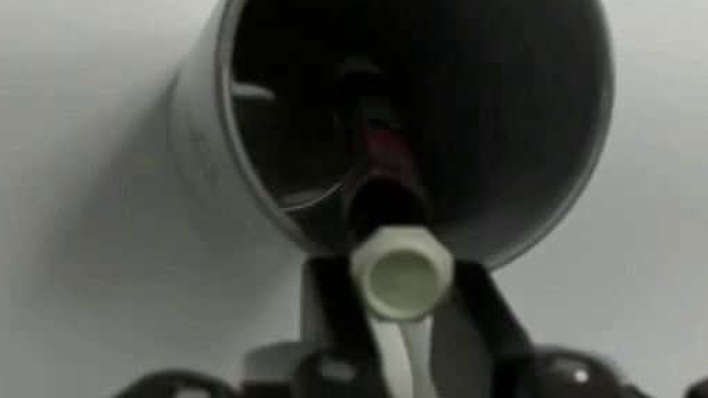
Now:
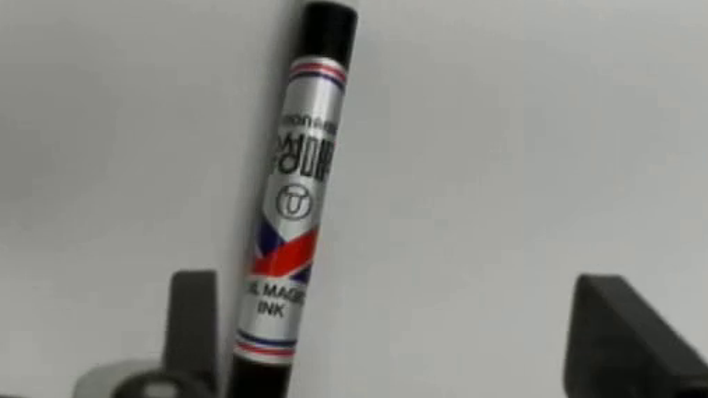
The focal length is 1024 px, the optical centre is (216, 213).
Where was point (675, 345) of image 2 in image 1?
on the gripper
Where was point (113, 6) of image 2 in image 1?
hidden
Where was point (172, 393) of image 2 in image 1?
on the gripper
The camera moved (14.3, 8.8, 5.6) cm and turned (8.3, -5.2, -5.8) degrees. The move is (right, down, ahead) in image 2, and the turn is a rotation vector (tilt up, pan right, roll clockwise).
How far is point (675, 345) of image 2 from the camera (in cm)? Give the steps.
Match in image 1: it moves with the camera, so can't triangulate
Depth ≈ 13.7 cm
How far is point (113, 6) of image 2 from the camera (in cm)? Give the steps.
Match in image 1: hidden, so can't triangulate
Depth ≈ 27.8 cm
